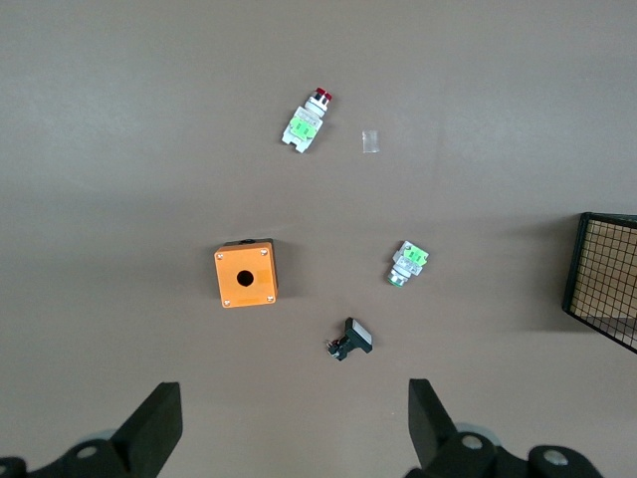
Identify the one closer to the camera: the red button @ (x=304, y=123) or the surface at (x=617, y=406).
the red button @ (x=304, y=123)
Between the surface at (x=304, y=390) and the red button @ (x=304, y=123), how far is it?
40.7 centimeters
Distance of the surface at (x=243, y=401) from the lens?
61.5 centimeters
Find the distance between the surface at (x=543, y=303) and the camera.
60.0 centimeters
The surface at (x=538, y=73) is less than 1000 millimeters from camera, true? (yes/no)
yes
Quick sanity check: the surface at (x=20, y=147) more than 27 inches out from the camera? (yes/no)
no
